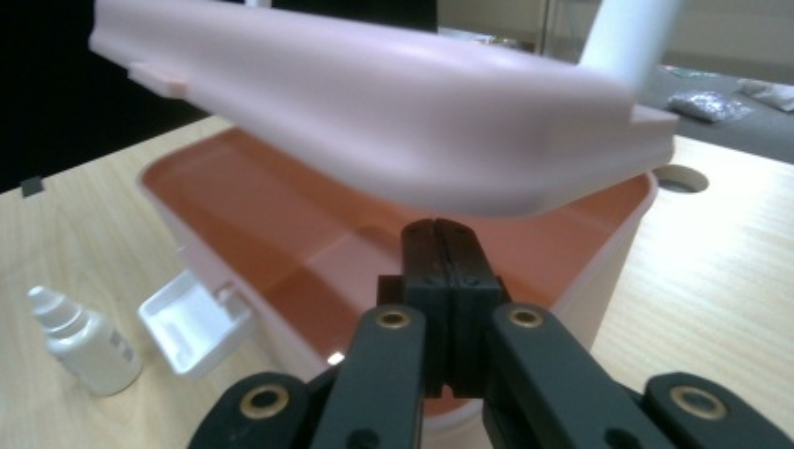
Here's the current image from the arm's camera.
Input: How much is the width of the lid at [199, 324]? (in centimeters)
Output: around 3.5 cm
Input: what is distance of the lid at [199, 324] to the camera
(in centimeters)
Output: around 15.6 cm
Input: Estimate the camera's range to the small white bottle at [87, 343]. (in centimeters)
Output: around 23.0 cm
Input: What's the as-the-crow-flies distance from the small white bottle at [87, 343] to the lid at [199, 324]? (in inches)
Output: around 5.0 in
